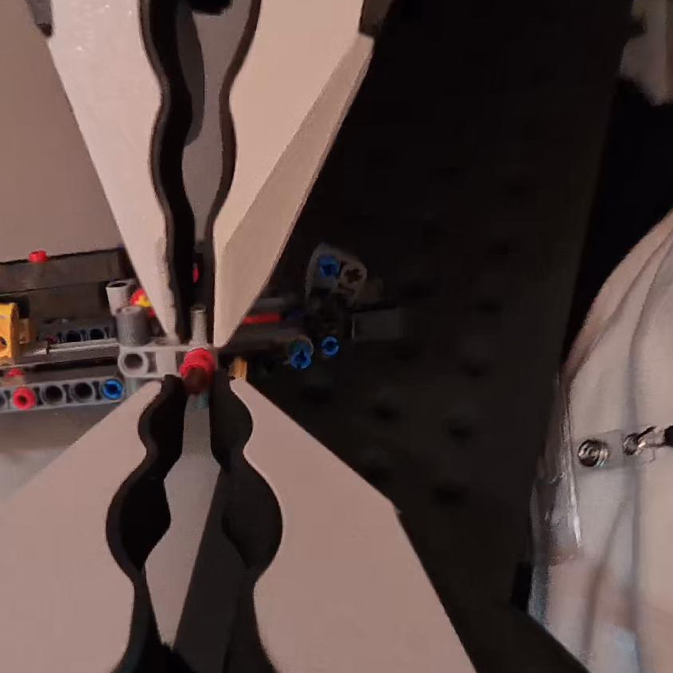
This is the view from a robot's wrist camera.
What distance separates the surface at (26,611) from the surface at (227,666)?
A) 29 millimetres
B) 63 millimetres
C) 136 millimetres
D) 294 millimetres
C
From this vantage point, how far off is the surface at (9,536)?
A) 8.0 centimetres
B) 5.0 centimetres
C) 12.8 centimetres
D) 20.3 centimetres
A
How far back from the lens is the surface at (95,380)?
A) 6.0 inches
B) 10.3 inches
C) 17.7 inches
A
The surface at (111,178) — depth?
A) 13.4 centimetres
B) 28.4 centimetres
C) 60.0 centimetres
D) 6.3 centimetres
A
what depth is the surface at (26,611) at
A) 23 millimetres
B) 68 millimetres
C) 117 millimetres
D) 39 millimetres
B
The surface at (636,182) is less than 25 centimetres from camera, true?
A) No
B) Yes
A
